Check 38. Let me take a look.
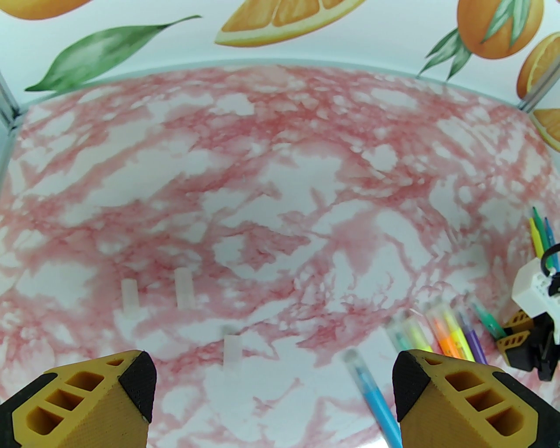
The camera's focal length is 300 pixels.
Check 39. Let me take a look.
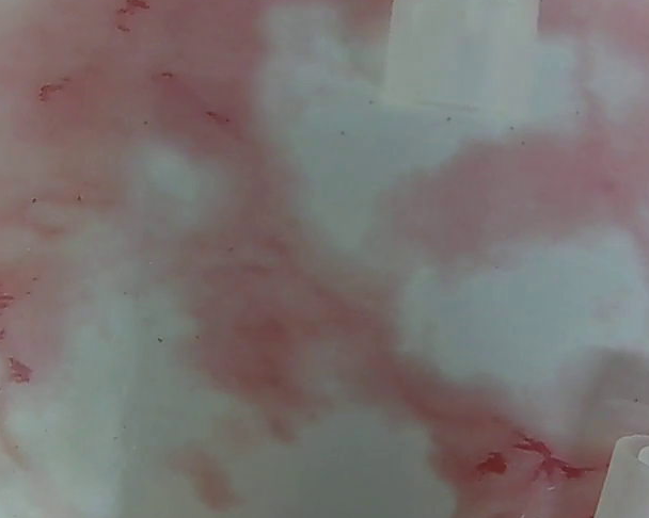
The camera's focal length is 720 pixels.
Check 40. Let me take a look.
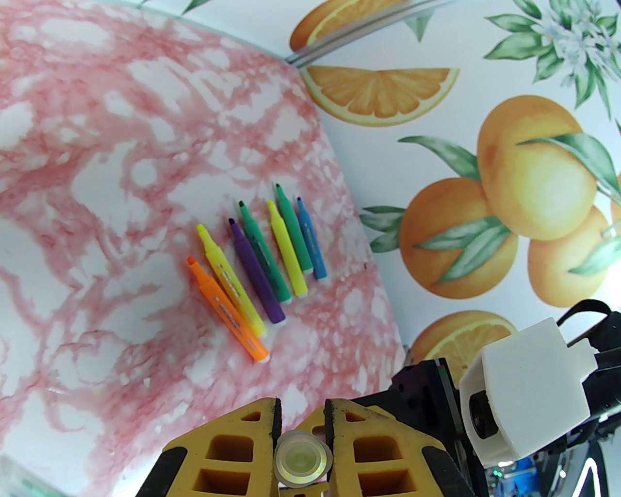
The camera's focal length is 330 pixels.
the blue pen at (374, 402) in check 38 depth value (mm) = 220
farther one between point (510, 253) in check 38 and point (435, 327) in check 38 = point (510, 253) in check 38
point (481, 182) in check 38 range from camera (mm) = 355
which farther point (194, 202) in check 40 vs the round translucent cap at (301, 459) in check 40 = point (194, 202) in check 40
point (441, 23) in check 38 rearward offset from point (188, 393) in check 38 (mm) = 123
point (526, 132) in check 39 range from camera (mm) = 79
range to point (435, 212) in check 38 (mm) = 318
